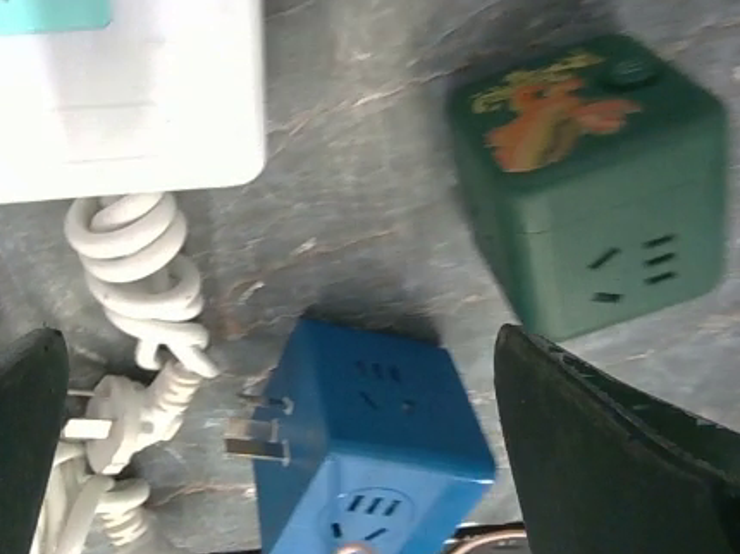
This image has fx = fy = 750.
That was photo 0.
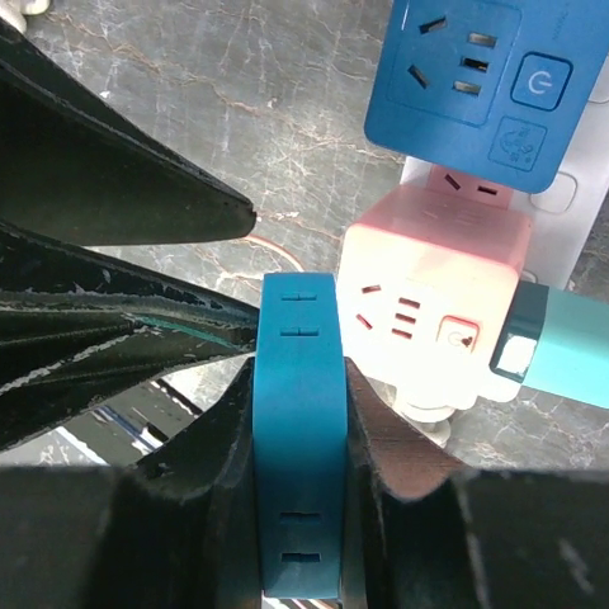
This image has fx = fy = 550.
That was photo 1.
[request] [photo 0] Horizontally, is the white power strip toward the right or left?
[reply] Left.
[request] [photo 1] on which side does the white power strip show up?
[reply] Right.
